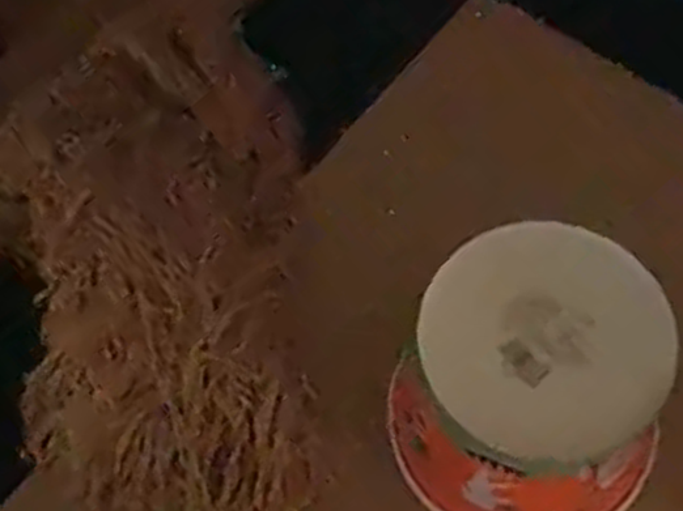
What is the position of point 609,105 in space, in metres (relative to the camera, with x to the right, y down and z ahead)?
(0.200, -0.113, 0.758)

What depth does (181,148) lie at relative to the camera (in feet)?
2.187

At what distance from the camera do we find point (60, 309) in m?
0.633

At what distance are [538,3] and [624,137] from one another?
120mm

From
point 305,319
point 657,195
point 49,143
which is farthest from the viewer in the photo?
point 657,195

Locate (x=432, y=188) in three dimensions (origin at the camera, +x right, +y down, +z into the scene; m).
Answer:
(0.070, -0.051, 0.778)

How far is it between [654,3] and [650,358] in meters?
0.343

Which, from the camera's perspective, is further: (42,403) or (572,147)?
(572,147)

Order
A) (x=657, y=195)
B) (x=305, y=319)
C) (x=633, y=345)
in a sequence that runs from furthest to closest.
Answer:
(x=657, y=195) → (x=305, y=319) → (x=633, y=345)

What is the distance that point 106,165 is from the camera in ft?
2.049

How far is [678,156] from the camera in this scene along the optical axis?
0.743 meters

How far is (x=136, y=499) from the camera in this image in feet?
2.001

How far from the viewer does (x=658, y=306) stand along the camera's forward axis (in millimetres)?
511

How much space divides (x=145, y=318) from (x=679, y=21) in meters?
0.436

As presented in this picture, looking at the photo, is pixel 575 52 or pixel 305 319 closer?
pixel 305 319

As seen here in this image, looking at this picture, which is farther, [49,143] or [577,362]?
[49,143]

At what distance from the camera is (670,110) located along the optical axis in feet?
2.453

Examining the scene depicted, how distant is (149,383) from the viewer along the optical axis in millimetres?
615

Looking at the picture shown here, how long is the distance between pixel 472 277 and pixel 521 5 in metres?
0.322

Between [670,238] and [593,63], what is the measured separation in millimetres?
143

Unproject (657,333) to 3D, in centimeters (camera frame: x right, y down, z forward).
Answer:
(15.7, 3.9, 50.2)

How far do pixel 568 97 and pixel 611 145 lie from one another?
49 mm

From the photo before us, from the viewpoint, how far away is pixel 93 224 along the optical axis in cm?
62.5
